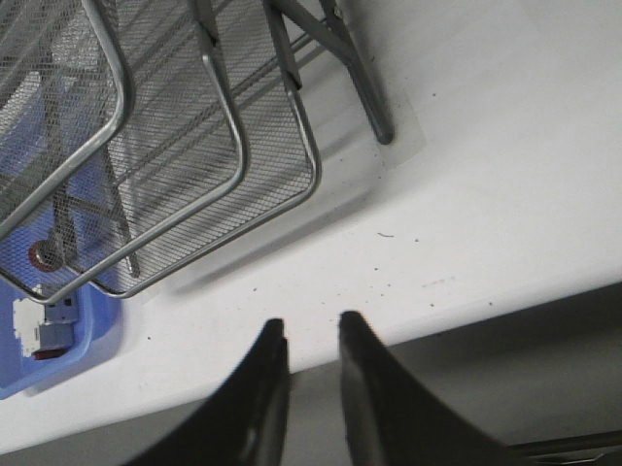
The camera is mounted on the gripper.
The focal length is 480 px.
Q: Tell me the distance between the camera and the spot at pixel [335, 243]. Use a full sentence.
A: In camera coordinates, the spot at pixel [335, 243] has a depth of 31.6 cm.
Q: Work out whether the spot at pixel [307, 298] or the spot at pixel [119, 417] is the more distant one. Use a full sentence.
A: Checking the spot at pixel [307, 298] against the spot at pixel [119, 417], the farther from the camera turns out to be the spot at pixel [119, 417].
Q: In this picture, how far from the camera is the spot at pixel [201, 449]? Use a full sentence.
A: The distance from the camera to the spot at pixel [201, 449] is 6.3 cm.
